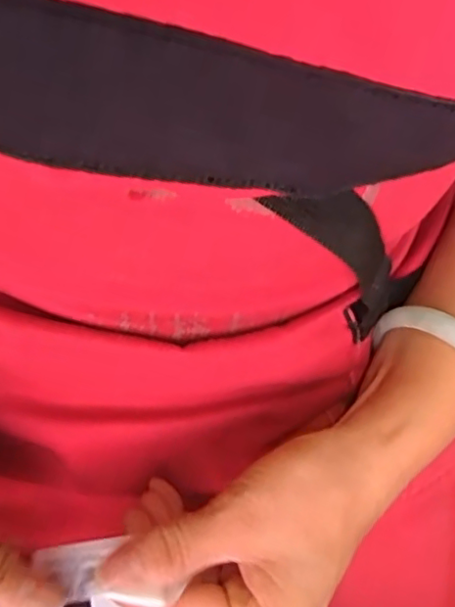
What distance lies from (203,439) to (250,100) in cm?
16.8

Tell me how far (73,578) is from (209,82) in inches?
7.60

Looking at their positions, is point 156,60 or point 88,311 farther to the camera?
point 88,311

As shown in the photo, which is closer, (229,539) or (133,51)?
(133,51)

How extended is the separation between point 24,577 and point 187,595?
6.4 cm

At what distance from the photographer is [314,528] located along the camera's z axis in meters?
0.235

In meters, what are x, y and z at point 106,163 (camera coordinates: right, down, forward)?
(-0.036, -0.041, 0.180)

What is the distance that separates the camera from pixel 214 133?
18.4cm

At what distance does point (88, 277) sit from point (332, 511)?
13.0cm

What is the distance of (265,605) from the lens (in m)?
0.230

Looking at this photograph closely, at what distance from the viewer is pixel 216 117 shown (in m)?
0.181

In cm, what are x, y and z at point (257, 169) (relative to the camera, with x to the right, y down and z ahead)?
(0.9, -4.2, 19.8)

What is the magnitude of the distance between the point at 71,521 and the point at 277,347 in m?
0.155

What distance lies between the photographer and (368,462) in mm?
247

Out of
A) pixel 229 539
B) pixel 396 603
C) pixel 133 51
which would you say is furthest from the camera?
pixel 396 603

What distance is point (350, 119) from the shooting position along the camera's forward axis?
18.9 cm

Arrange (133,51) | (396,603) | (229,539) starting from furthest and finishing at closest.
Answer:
(396,603) → (229,539) → (133,51)

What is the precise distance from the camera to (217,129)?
184mm

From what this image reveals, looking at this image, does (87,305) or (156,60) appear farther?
(87,305)

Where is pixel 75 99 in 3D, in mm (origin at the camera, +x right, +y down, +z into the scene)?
(-41, -55, 166)

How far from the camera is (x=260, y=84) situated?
0.177 meters

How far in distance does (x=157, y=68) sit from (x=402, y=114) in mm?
75

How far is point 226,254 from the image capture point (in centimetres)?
23.8
